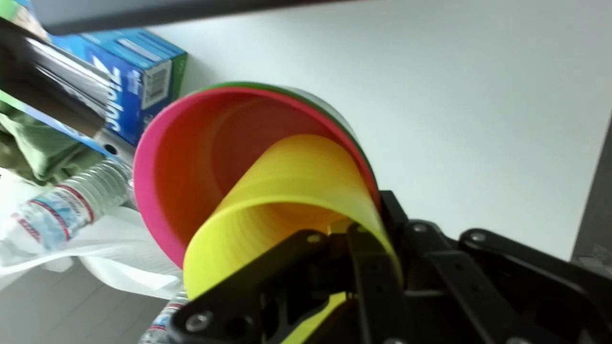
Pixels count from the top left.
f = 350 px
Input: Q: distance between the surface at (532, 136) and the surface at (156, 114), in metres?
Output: 0.396 m
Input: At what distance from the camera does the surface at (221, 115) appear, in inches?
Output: 8.0 in
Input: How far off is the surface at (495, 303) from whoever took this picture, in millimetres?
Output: 82 mm
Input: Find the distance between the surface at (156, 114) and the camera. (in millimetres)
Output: 408 mm
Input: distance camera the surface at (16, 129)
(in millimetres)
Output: 428 mm
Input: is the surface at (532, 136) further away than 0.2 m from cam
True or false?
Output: true
